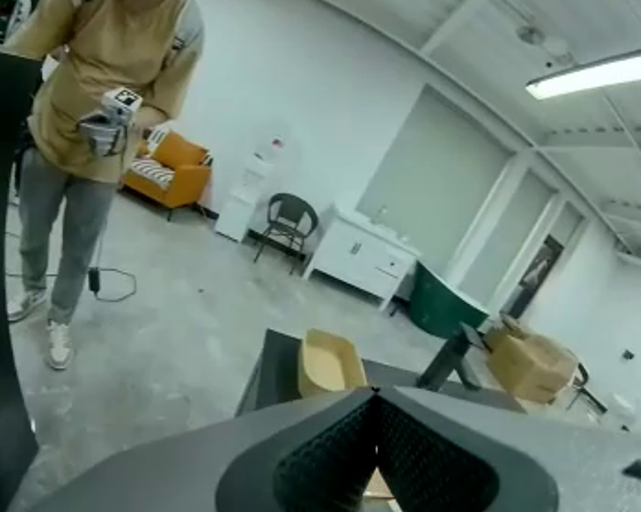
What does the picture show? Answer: A tilted view over a gripper's dark jaws shows a bright room with a standing person, chairs, a white cabinet, a bathtub and cardboard boxes.
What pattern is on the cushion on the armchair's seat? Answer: It has black and white stripes.
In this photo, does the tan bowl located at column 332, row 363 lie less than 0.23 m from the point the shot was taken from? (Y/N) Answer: N
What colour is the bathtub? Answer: The bathtub is dark green.
